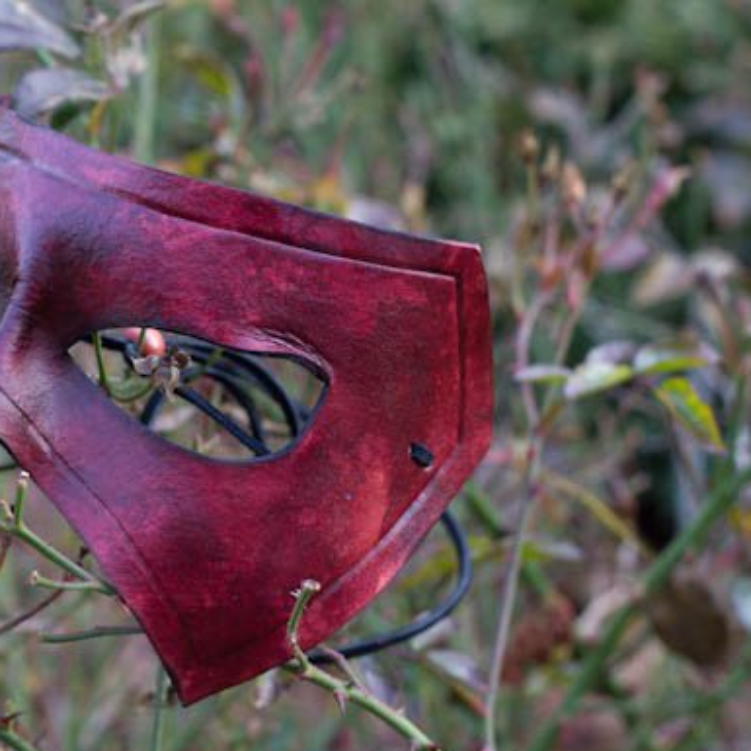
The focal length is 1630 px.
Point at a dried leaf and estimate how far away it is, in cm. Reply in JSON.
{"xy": [57, 90], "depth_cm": 42.1}
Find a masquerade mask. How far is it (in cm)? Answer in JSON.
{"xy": [231, 299], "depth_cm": 36.9}
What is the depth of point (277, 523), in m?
0.380
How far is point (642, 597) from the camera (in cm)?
55.5
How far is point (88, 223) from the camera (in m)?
0.372
